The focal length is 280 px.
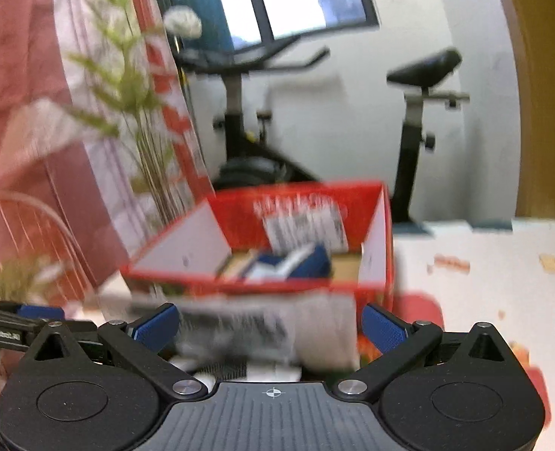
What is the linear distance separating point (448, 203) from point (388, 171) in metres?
0.304

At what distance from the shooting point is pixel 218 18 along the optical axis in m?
1.129

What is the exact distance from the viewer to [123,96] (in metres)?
0.580

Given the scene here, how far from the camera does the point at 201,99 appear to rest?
118.8cm

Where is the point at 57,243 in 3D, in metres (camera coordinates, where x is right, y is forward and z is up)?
(-0.436, 0.434, -0.029)

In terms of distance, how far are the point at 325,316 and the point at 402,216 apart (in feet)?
2.573

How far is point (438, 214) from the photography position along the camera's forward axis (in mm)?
1080

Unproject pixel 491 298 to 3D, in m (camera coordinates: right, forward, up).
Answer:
(0.287, 0.286, -0.093)

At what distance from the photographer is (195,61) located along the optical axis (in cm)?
76.0

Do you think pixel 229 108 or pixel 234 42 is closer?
pixel 229 108

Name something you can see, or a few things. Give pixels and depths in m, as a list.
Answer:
- box (246, 284): 0.235 m

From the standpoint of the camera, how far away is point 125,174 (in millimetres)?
606

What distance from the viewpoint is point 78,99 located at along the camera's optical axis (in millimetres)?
461

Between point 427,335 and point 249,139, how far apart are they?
919mm

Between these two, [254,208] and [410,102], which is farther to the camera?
[410,102]

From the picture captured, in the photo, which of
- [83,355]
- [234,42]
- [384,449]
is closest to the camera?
[384,449]

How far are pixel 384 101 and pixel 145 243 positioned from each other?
0.959m

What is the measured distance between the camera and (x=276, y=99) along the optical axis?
1106 millimetres
